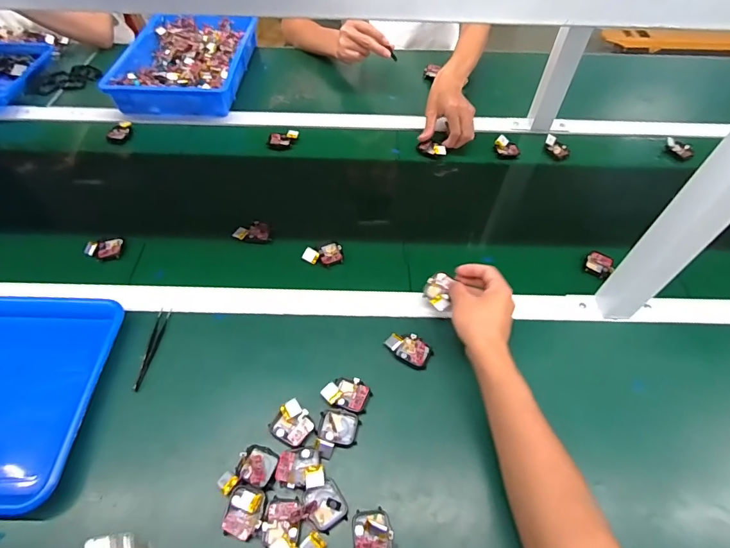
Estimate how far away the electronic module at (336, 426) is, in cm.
48.7
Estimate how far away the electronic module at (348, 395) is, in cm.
50.8
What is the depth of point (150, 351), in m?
0.539
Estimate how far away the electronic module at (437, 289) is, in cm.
55.4
